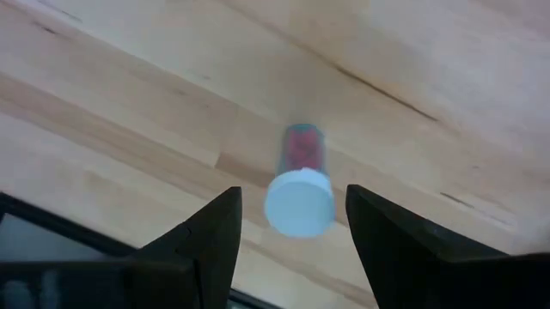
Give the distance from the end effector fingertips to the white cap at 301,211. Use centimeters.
1.2 centimeters.
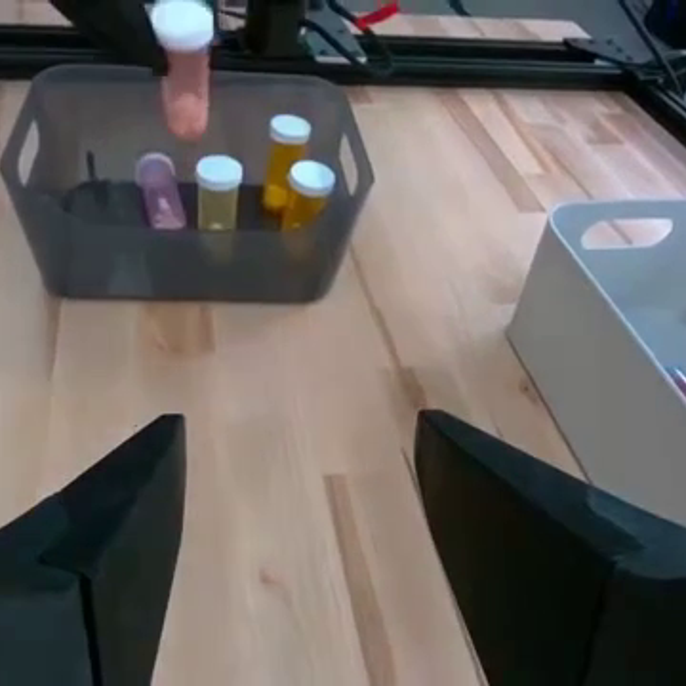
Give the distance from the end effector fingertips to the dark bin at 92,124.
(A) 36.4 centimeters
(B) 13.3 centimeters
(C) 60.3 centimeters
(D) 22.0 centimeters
A
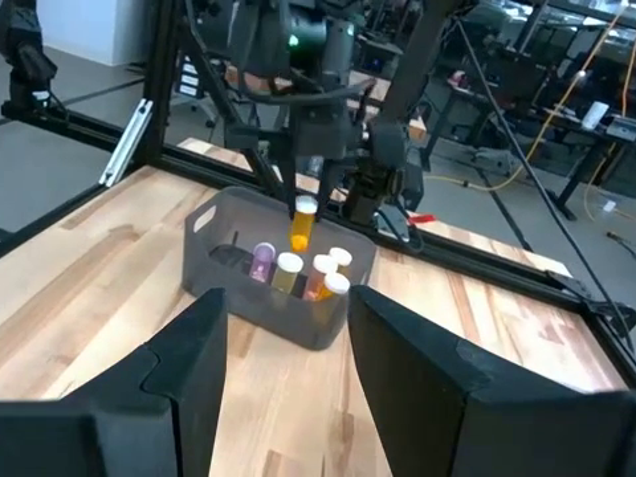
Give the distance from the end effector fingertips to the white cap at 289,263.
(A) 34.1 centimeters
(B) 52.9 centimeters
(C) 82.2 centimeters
A
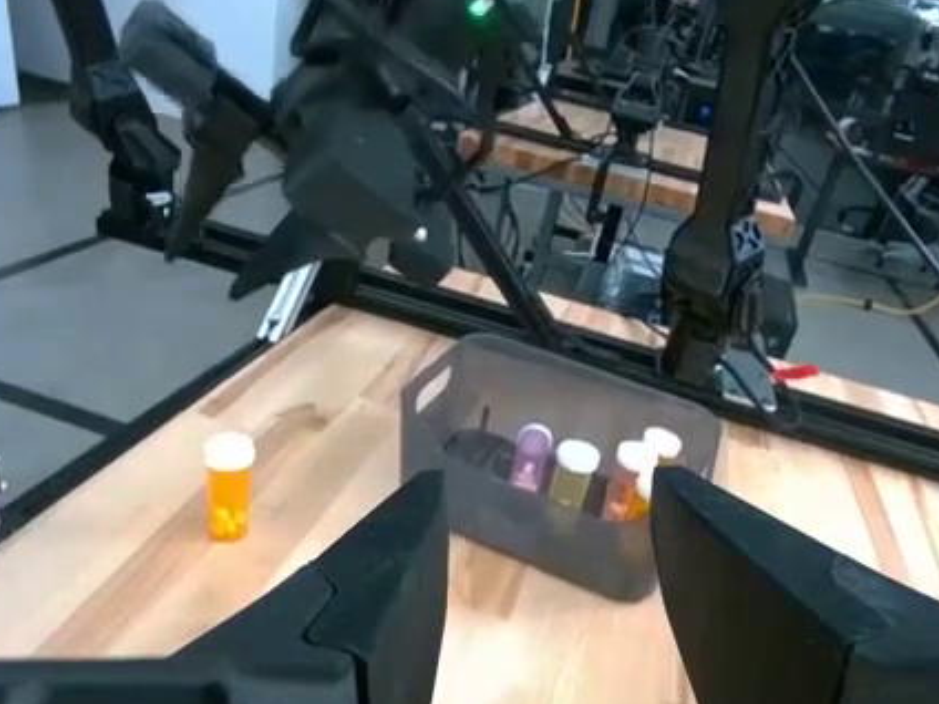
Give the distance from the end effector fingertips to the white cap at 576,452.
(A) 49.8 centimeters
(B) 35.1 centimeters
B
